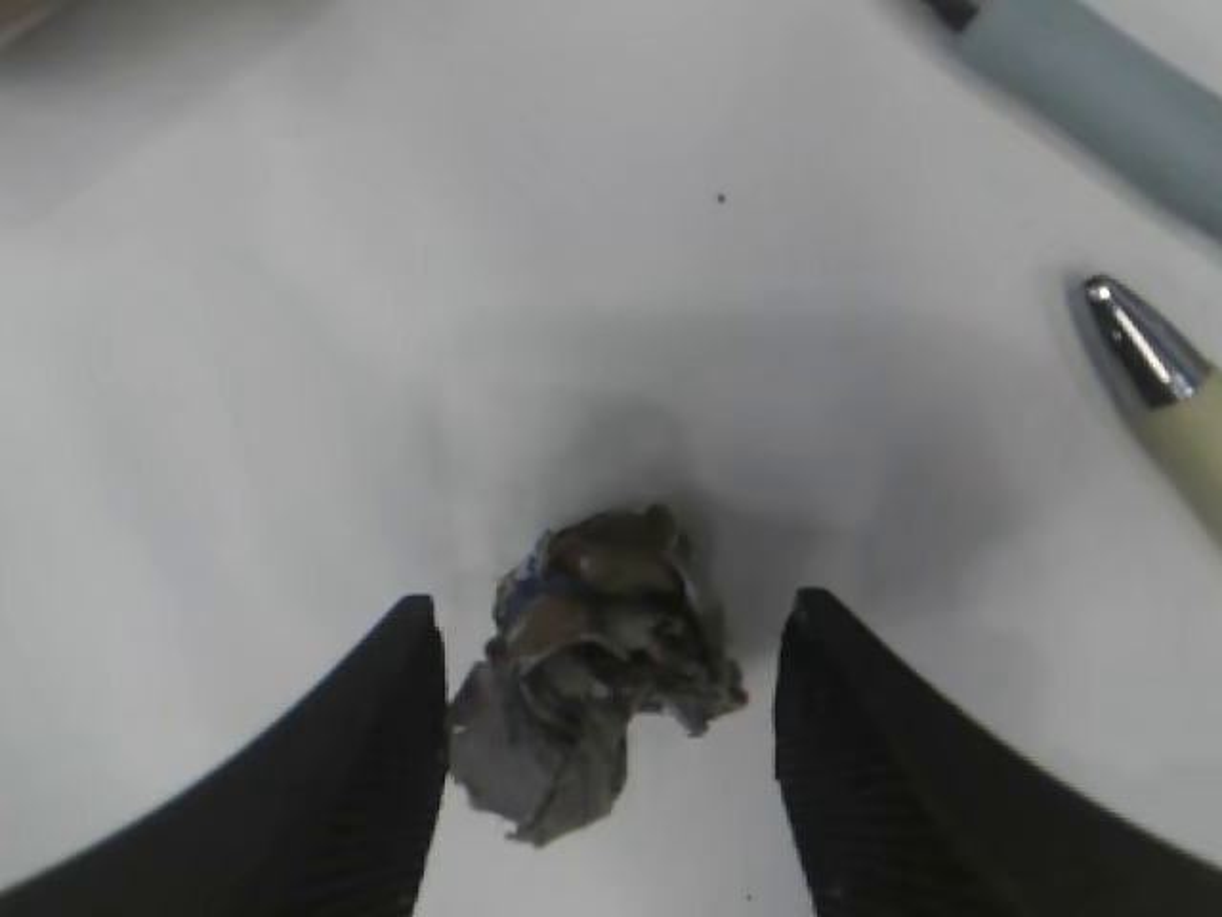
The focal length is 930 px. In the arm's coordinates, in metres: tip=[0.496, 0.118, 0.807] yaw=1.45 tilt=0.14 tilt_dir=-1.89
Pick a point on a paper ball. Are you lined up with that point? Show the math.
Paper ball: at (594, 690)
Going straight down, the gripper lands at: (606, 618)
Error right in the image ≈ 0.000 m
Error up in the image ≈ -0.002 m
Image right, in the arm's axes = (cos(yaw), sin(yaw)) = (cos(1.45), sin(1.45)) = (0.121, 0.993)
Image up, in the arm's axes = (-sin(yaw), cos(yaw)) = (-0.993, 0.121)
Move = error right · image right + error up · image up = 0.000 · (0.121, 0.993) + (-0.002) · (-0.993, 0.121) = (0.002, 0.000) m
New position = tip + move = (0.496, 0.118) + (0.002, 0.000) = (0.498, 0.118) m
Distance to move = √(0.002² + 0.000²) = 0.002 m
Lined up (within 0.02 m)? 0.002 < 0.02, so yes
